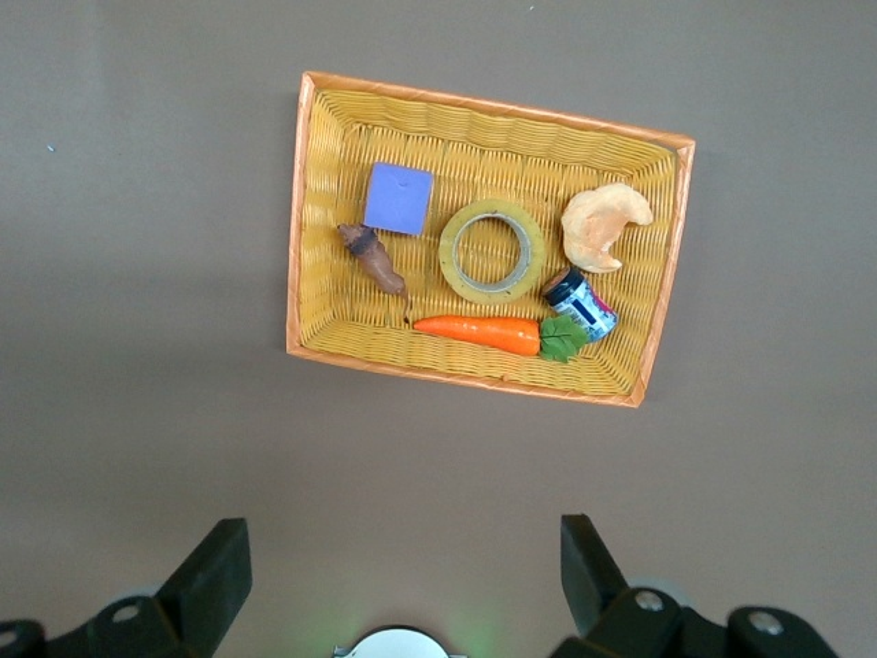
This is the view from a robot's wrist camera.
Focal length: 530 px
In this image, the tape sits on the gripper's right.
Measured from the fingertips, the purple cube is 41.2 cm away.
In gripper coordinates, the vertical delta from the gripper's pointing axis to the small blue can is 5.1 cm up.
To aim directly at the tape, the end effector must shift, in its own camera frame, up.
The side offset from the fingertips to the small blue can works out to 15.3 cm to the right.
